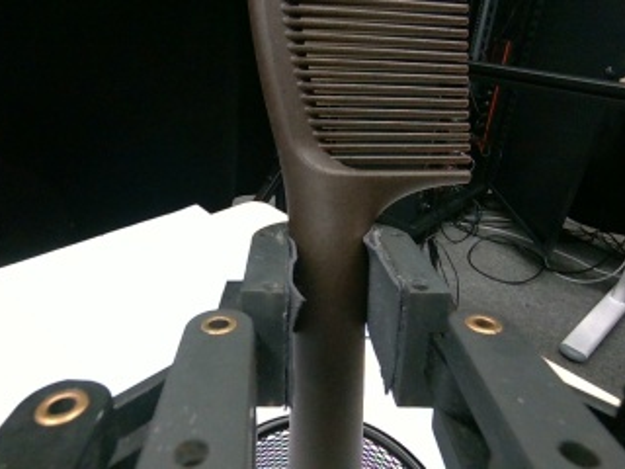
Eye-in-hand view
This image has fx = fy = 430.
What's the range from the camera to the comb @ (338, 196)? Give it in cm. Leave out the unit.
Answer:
9.1
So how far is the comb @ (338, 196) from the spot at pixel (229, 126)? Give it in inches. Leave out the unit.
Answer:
33.7
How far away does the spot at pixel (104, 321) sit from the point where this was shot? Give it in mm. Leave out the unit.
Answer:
352
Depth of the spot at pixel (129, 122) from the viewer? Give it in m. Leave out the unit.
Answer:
0.725
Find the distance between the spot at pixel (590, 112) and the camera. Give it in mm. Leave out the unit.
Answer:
1310
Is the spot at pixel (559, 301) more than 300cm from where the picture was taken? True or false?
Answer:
False.
